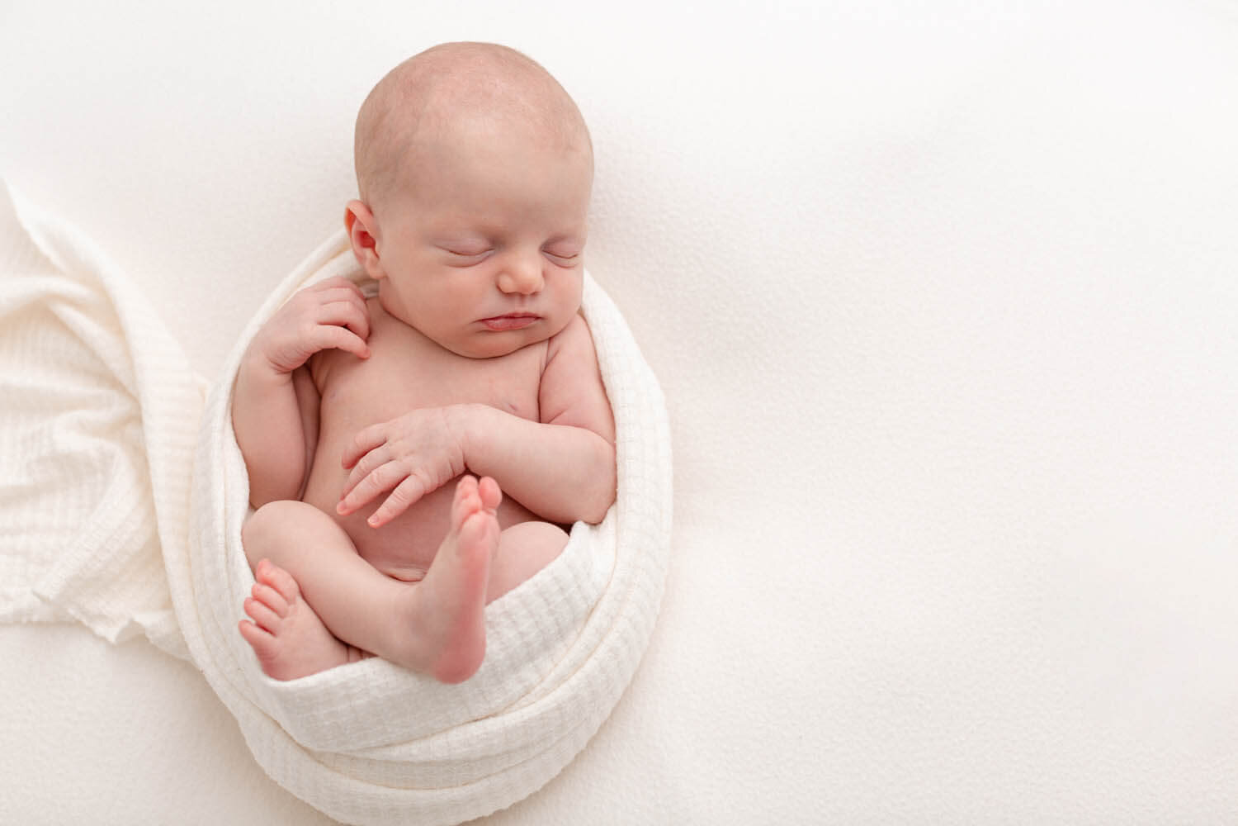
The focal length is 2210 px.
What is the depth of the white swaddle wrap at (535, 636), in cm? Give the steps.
Edges: (343, 235), (343, 822)
Real span ≈ 22.9 cm
Span in the image = 822 - 235 = 587 px
Depth = focal length × real span / span in the image = 2210 × 22.9 / 587 = 86.2 cm
